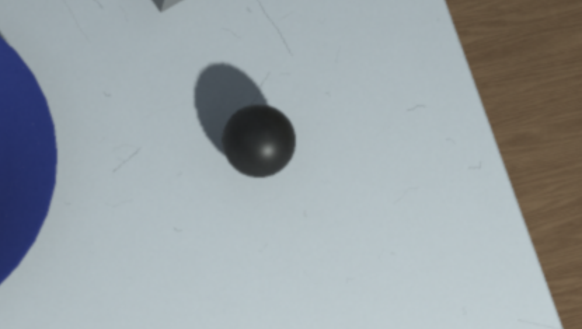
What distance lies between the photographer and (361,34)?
2.094ft

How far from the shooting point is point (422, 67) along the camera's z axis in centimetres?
64.1

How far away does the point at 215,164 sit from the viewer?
23.55 inches

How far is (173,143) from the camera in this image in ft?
1.96

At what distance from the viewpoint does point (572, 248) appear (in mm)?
1476

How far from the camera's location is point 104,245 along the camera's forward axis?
57.3 centimetres

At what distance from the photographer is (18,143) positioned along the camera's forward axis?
22.17 inches

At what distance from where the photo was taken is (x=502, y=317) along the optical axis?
24.04 inches
